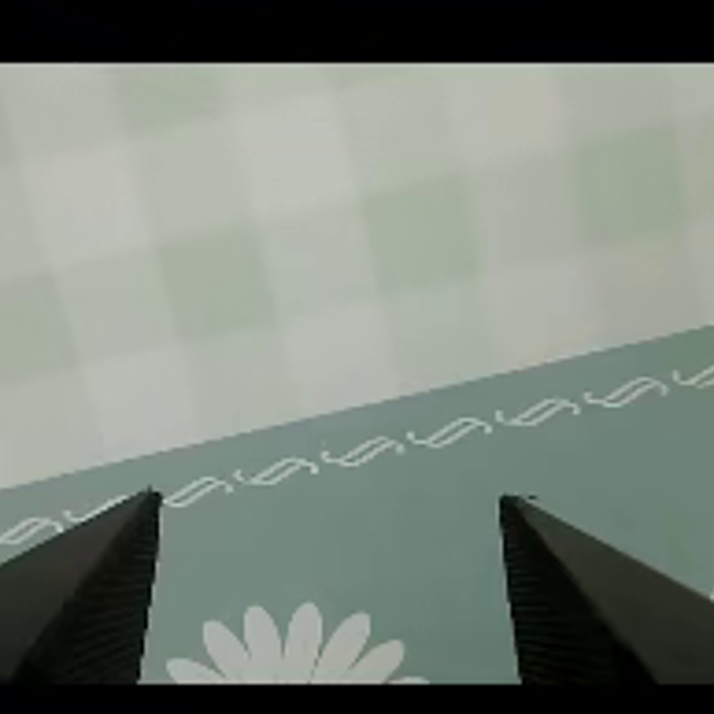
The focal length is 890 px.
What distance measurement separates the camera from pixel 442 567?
1.163 ft

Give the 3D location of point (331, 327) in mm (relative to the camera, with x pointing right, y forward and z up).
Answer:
(-10, 338, 11)

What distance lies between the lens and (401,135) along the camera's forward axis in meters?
0.327

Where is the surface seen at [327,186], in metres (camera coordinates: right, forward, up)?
(-0.011, 0.329, 0.063)

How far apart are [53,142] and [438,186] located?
0.141 metres

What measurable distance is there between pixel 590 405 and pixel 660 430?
3.0cm

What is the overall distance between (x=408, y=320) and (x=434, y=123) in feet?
0.237

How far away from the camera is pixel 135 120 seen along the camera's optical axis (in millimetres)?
323

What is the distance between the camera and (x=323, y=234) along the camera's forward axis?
13.06 inches

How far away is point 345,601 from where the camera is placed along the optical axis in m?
0.355

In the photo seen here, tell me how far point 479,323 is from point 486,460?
5.4 centimetres

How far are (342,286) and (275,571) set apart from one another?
117mm

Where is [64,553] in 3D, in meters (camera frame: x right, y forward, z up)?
(-0.032, 0.097, -0.022)

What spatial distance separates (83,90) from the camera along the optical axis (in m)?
0.321

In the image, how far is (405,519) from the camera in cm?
35.1

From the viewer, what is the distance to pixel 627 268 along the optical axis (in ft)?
1.108

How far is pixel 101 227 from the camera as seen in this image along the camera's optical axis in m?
0.328

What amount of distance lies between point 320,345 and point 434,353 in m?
0.044
